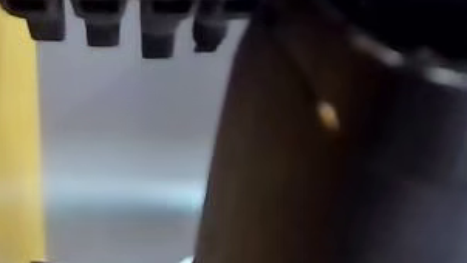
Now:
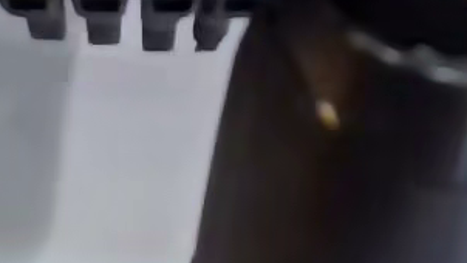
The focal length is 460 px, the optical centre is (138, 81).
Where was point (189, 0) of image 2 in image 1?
on the gripper
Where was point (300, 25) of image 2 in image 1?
on the gripper
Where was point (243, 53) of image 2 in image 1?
on the gripper
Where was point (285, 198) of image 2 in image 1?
on the gripper
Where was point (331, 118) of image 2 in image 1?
on the gripper
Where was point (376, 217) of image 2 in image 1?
on the gripper
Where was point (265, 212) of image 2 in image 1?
on the gripper
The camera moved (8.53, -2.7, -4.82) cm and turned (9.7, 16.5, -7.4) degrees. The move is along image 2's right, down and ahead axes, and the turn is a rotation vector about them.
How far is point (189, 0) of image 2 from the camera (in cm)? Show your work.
Same point in image 1: it moves with the camera, so can't triangulate
Depth ≈ 10.2 cm
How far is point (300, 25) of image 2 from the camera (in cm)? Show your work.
Same point in image 1: it moves with the camera, so can't triangulate
Depth ≈ 5.4 cm
